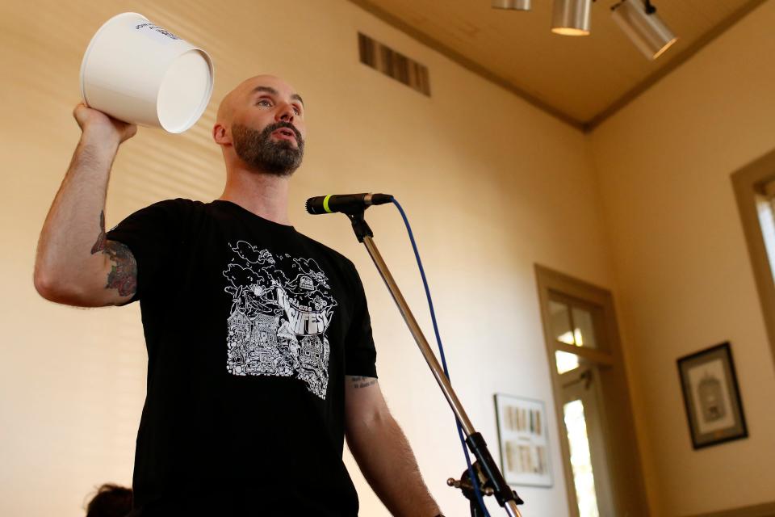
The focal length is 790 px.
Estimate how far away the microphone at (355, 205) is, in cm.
146.6
